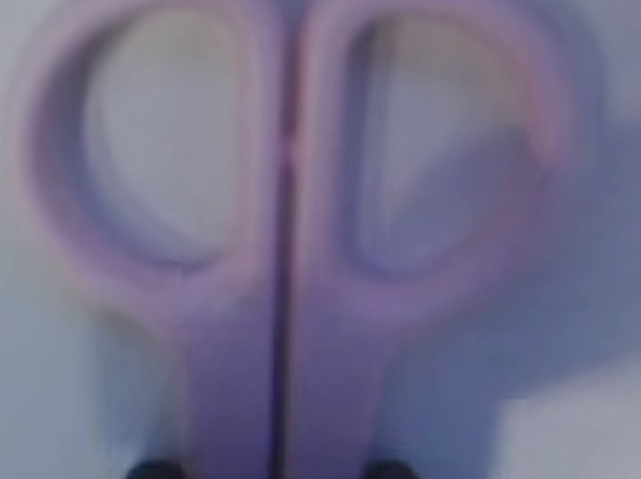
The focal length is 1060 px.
Distance of the pink scissors at (281, 296) relative to the point at (525, 324)?
Options: 0.2 inches | 0.5 inches | 1.0 inches
=> 1.0 inches
camera to the pink scissors at (281, 296) distance pls
Options: 4.1 inches | 16.9 inches | 8.3 inches
=> 4.1 inches
Using depth, how far is the point at (113, 16) from the point at (149, 348)?
Options: 1.4 inches | 0.4 inches | 0.9 inches | 0.6 inches
=> 1.4 inches
Distance of the point at (108, 305) relative to the point at (359, 186)?
Options: 1.1 inches | 1.8 inches | 3.0 inches
=> 1.1 inches
Please verify whether the lens is less than 3 inches from the point at (525, 324).
Options: Yes | No
=> No
Distance of the point at (199, 387) from the lens?
Options: 8.5 inches | 2.0 inches | 4.1 inches
=> 4.1 inches
I want to know how far the point at (149, 348) is from the camera.
Options: 6.1 inches | 8.7 inches | 4.3 inches | 3.0 inches
=> 4.3 inches
